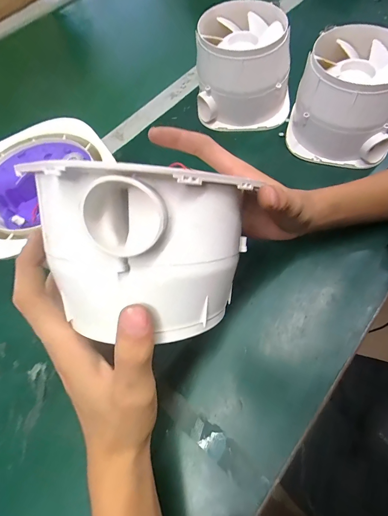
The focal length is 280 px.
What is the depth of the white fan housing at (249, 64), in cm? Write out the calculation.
Edge pixels: (242, 0), (242, 131)
Actual span ≈ 18.5 cm
Span in pixels = 131 − 0 = 131 px
Depth = focal length × actual span ÷ span in pixels = 280 × 18.5 ÷ 131 = 39.5 cm
